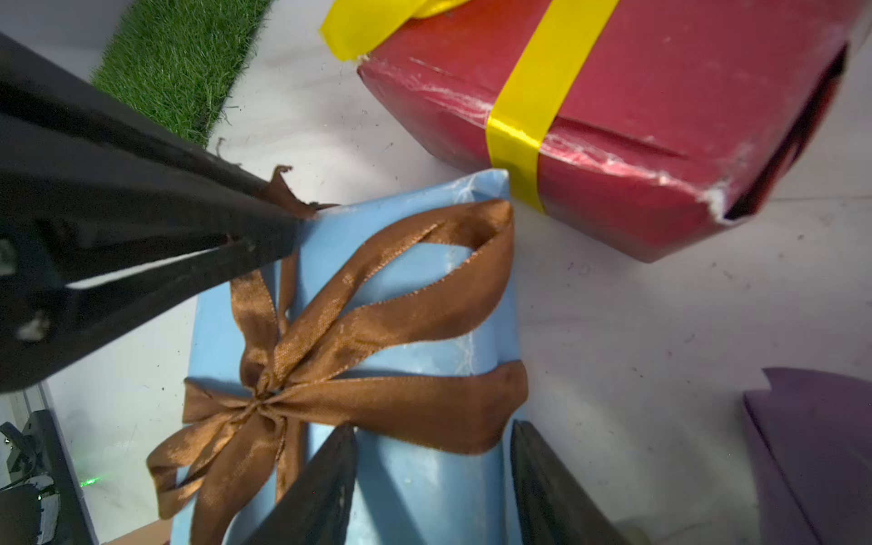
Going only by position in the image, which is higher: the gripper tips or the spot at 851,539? In the image, the gripper tips appear higher than the spot at 851,539.
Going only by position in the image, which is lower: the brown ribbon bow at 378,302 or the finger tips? In the image, the finger tips appear lower than the brown ribbon bow at 378,302.
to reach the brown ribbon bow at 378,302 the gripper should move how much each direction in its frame Roughly 1.7 centimeters to the left, 3.7 centimeters up and 1.6 centimeters forward.
